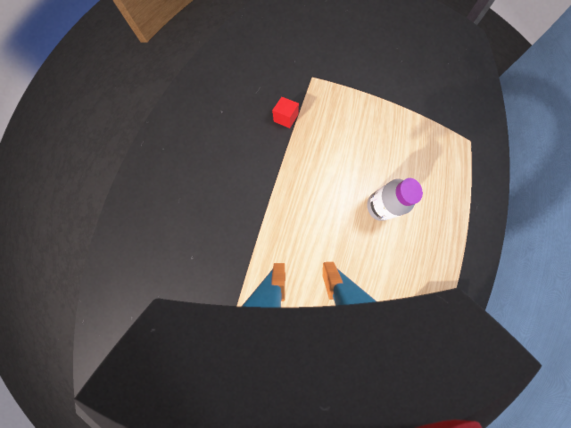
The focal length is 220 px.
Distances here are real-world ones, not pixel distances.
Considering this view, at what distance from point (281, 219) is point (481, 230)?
1.219ft

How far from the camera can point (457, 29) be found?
395 millimetres

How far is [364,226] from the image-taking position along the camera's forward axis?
31.0 cm

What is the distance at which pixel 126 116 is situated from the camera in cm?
102.9

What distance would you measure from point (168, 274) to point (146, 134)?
25.7cm

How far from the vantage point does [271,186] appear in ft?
1.061

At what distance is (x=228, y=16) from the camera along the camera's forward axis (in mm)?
1142

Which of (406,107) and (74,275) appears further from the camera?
(74,275)

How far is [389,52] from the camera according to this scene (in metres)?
0.365

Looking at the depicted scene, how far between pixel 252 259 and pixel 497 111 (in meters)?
0.674

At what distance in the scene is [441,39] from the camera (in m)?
0.381

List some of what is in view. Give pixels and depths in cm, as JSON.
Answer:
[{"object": "block", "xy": [285, 111], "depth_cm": 30.7}, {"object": "bottle", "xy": [394, 199], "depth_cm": 23.7}]

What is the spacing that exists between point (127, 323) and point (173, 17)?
2131 millimetres

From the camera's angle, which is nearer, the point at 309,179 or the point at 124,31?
the point at 309,179

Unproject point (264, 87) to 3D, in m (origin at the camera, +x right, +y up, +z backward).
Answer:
(-0.037, 0.222, -0.351)

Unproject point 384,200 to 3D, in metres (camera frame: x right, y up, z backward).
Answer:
(0.119, 0.017, -0.250)

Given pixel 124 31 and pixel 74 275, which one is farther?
pixel 124 31

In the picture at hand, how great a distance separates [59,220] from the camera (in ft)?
3.100
